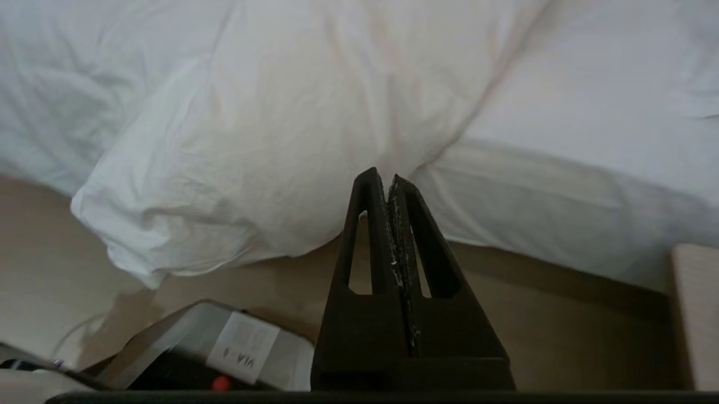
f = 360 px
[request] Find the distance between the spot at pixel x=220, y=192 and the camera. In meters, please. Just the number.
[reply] 0.411
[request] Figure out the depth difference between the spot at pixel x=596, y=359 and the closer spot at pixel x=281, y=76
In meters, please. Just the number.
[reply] 0.427
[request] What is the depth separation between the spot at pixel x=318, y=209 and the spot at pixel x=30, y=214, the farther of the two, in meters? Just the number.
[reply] 0.647
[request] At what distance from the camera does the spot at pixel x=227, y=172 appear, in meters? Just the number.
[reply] 0.404
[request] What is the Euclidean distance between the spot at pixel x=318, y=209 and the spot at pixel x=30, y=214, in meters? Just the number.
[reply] 1.169
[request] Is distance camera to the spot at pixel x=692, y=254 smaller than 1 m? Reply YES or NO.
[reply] YES.
